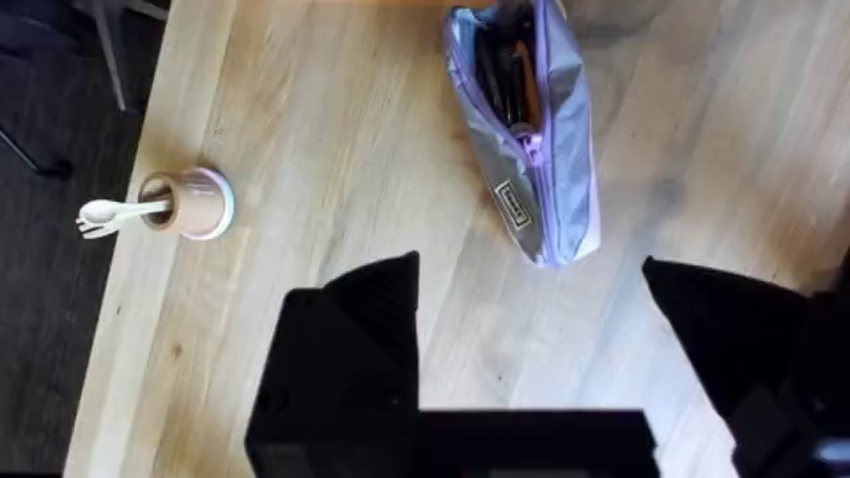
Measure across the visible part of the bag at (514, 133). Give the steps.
Actual size ≈ 9.5 cm
Endpoints: (471, 148), (590, 109)
Size in the image = √((590 - 471)² + (148 - 109)²) = 125 px
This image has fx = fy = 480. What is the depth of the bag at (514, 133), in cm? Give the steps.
Depth = focal length × actual size / size in the image = 480 × 9.5 / 125 = 36.5 cm
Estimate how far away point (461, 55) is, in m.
0.377
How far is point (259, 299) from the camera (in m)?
0.532
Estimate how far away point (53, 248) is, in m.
1.587
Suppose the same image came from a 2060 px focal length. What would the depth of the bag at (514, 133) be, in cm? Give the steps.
Depth = focal length × actual size / size in the image = 2060 × 9.5 / 125 = 156.6 cm
